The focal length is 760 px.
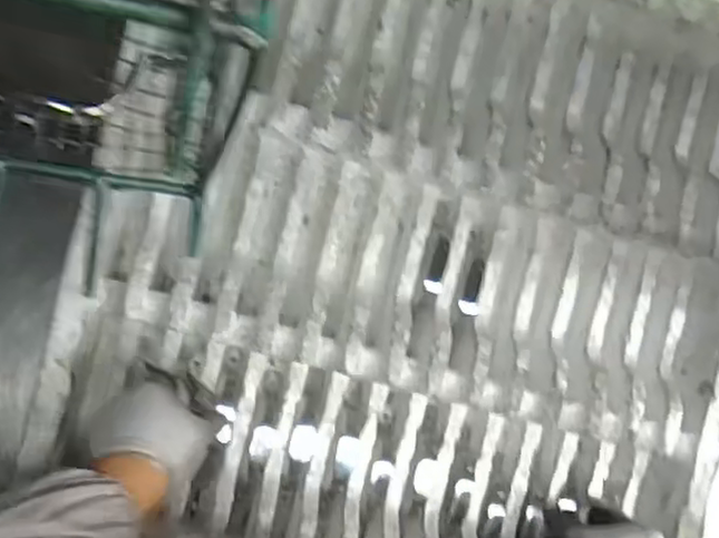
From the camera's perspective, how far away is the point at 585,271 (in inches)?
25.61

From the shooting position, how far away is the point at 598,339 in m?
0.65

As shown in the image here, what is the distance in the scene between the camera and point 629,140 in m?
0.68

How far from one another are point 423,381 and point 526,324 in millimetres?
111

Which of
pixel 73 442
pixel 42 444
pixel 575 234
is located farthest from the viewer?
pixel 575 234

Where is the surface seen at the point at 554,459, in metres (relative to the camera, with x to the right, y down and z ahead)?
(0.163, 0.161, 0.632)

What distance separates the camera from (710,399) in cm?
62.9

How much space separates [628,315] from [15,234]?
51.2 centimetres

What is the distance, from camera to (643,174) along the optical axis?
0.64m

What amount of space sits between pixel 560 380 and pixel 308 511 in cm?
22.5

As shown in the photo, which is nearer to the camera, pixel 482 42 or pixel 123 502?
pixel 123 502

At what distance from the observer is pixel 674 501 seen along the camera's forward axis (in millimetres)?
629

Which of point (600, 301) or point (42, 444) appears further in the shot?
point (600, 301)

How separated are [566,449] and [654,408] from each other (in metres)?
0.08

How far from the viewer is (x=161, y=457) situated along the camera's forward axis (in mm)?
447

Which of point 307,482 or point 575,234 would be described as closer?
point 307,482

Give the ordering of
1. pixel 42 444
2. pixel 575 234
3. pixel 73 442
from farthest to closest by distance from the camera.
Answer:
pixel 575 234 > pixel 73 442 > pixel 42 444

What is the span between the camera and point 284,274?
604 mm

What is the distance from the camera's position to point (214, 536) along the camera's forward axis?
54.9 centimetres

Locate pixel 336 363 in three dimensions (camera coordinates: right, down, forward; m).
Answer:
(-0.019, 0.076, 0.588)

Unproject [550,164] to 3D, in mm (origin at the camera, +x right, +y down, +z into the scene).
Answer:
(152, -80, 639)

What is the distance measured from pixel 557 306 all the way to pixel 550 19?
23.8cm

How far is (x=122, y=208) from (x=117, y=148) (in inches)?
1.71
